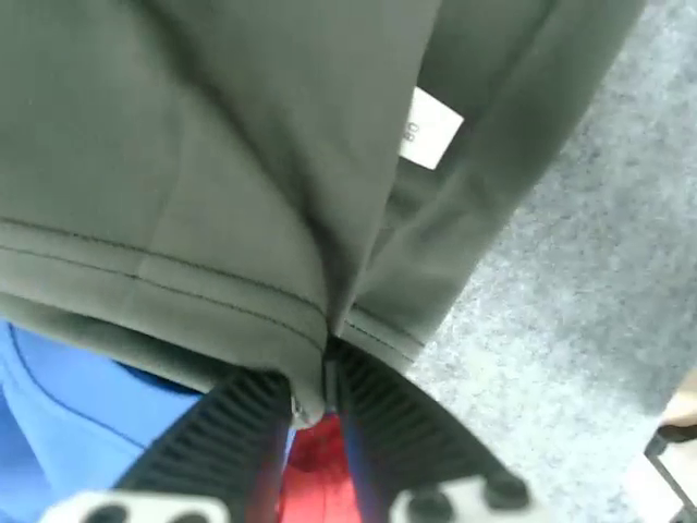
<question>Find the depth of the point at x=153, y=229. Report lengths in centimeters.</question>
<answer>11.4</answer>
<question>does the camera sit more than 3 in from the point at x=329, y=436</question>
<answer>yes</answer>
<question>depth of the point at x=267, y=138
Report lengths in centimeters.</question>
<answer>11.6</answer>
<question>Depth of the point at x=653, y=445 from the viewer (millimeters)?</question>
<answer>230</answer>
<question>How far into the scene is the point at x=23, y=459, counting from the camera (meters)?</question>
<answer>0.161</answer>
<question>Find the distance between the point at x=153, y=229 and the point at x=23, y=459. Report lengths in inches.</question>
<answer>4.1</answer>
